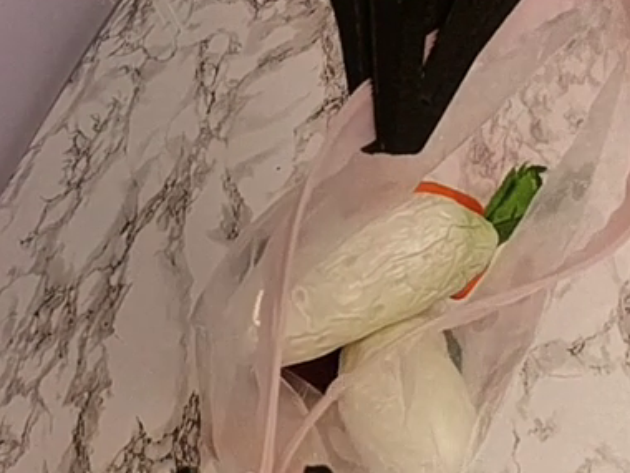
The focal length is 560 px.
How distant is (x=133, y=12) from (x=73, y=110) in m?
0.18

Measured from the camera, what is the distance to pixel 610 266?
37.0 cm

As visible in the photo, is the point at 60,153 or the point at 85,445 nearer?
the point at 85,445

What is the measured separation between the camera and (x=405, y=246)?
0.22 metres

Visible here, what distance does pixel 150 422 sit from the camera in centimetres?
38.6

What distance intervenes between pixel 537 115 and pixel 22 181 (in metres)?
0.53

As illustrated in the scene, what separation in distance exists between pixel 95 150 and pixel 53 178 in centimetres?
5.5

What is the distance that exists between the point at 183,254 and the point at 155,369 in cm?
10.1

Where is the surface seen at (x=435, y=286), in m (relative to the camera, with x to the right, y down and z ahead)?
(0.050, 0.021, 0.228)

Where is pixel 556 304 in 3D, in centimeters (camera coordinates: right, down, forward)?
(17.0, 4.9, 36.9)

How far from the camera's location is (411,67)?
0.413 ft

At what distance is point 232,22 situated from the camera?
616 millimetres

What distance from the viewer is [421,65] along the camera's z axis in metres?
0.13

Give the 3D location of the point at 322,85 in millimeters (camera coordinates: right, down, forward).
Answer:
(8, -145, 526)

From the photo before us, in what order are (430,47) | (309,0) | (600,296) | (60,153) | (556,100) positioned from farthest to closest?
1. (309,0)
2. (60,153)
3. (556,100)
4. (600,296)
5. (430,47)

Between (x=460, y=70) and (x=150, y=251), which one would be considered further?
(x=150, y=251)

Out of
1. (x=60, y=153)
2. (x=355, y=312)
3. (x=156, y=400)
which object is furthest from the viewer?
(x=60, y=153)

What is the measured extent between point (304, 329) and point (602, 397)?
23.3 cm

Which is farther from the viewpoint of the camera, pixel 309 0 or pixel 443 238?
pixel 309 0

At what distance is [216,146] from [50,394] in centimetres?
26.9

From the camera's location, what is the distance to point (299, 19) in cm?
59.1

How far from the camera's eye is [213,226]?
46.8 cm

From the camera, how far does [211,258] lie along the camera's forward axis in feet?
1.48
